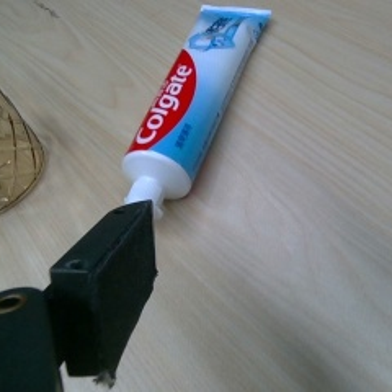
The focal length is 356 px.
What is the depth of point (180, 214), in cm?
19.7
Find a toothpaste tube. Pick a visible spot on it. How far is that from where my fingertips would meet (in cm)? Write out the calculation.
Where the fingertips would meet: at (269, 216), depth ≈ 11.2 cm
Toothpaste tube: at (191, 106), depth ≈ 19.7 cm
Forward = object depth - fingertip depth = 19.7 - 11.2 = 8.5 cm
Right of the fingertips ≈ -3.6 cm
Down from the fingertips ≈ -5.6 cm
Total distance = sqrt(forward^2 + right^2 + down^2) = sqrt(8.5^2 + (-3.6)^2 + (-5.6)^2) = 10.8 cm
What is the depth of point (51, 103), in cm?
25.7
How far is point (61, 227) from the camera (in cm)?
19.9
